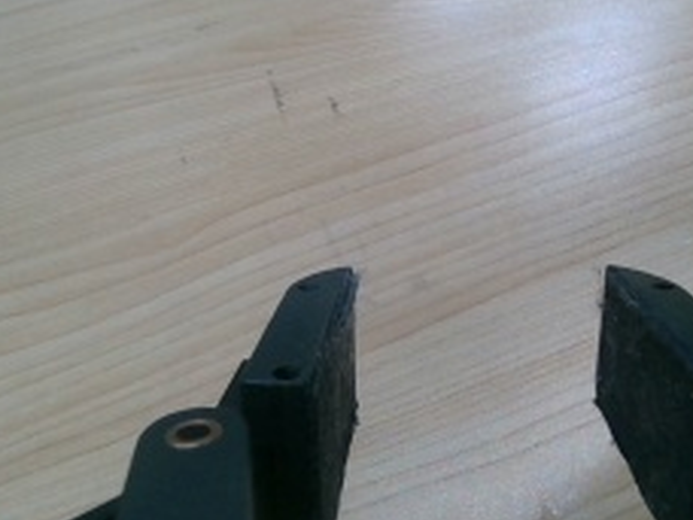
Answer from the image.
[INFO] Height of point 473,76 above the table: 0 millimeters
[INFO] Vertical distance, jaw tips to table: 69 millimeters
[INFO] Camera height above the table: 163 millimeters
